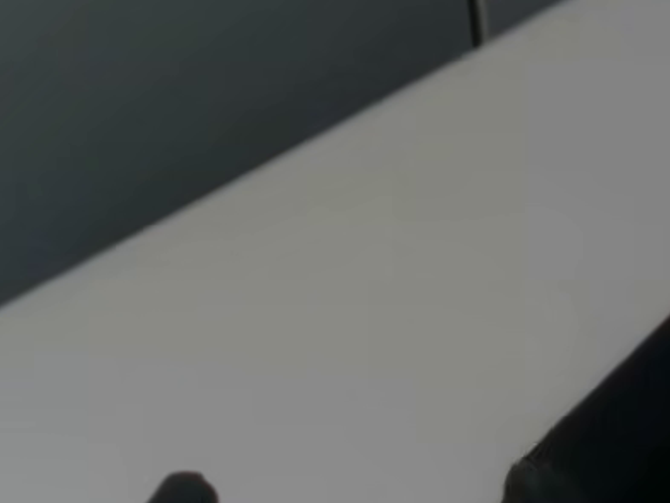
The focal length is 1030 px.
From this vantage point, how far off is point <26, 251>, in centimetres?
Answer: 60.7 cm
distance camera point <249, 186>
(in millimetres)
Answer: 402 mm
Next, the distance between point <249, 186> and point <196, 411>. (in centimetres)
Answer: 9.1 cm
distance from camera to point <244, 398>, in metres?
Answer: 0.363 m
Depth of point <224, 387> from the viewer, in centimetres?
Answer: 36.6 cm
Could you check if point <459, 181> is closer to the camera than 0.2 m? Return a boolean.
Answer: false
